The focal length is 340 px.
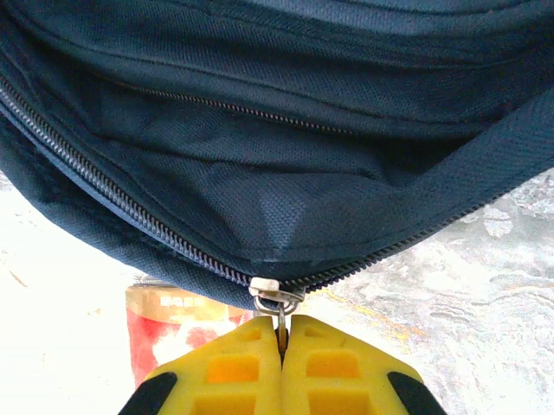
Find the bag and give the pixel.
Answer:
[286, 130]

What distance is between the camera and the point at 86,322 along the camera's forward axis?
210 mm

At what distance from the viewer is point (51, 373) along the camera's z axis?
8.59 inches

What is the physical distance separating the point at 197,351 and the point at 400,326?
0.125m

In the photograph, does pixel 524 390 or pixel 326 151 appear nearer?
pixel 326 151

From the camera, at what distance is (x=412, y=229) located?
0.344 feet

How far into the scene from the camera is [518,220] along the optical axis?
15.3 cm

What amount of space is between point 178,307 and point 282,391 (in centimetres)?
14.2

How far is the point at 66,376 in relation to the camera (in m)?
0.216

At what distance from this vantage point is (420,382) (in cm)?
5.9

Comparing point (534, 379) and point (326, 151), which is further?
point (534, 379)

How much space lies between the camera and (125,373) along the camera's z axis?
8.07 inches

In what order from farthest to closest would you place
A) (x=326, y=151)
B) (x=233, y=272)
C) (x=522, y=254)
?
1. (x=522, y=254)
2. (x=326, y=151)
3. (x=233, y=272)

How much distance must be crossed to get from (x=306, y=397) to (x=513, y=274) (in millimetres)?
142

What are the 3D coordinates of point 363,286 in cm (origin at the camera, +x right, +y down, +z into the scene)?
(4.3, 4.0, 17.1)

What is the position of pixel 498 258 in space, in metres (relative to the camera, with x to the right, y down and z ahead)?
(0.102, 0.023, 0.156)

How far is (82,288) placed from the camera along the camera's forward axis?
21.0cm

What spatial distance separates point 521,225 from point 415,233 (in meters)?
0.084
